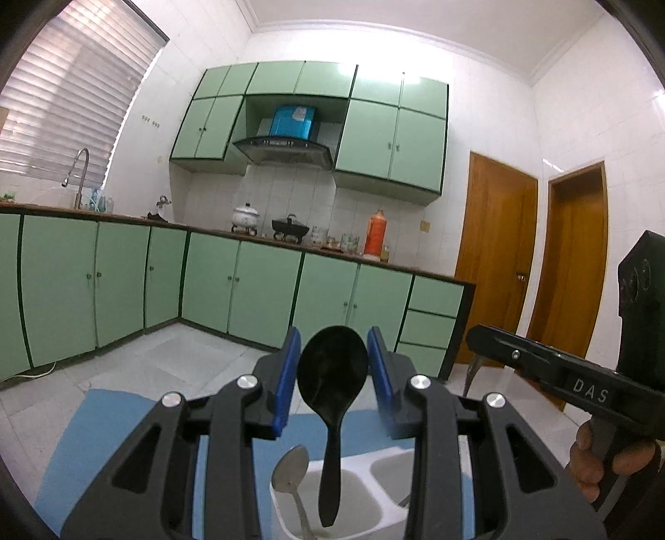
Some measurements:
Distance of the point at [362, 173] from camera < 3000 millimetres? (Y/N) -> Y.
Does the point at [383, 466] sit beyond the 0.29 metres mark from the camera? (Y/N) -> N.
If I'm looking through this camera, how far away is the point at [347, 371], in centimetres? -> Approximately 10.7 centimetres.
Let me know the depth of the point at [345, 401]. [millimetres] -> Close to 106 millimetres.
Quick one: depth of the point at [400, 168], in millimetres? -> The depth is 1680 millimetres.
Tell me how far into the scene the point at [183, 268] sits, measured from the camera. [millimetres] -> Looks like 1767 millimetres.
